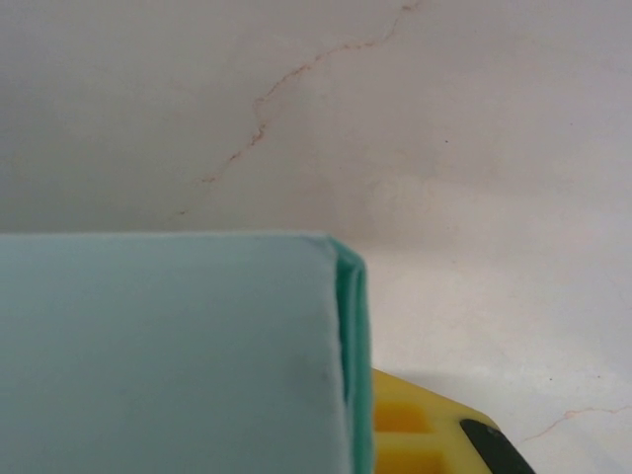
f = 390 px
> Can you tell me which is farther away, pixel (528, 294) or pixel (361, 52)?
pixel (528, 294)
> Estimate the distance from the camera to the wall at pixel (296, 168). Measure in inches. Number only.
4.4
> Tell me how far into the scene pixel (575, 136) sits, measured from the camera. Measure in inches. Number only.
4.8
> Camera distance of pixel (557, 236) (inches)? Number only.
5.2
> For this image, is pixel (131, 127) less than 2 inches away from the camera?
no
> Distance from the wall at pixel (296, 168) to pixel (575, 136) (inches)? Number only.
3.5
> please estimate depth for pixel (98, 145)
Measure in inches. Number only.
4.0
